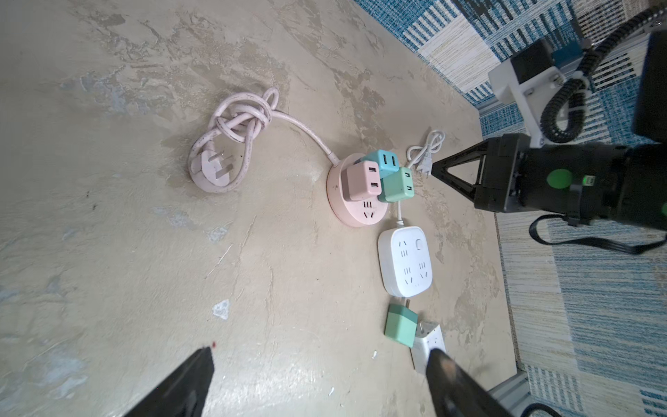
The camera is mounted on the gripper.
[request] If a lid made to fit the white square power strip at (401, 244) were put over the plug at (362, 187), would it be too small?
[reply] No
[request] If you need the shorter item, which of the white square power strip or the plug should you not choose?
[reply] The white square power strip
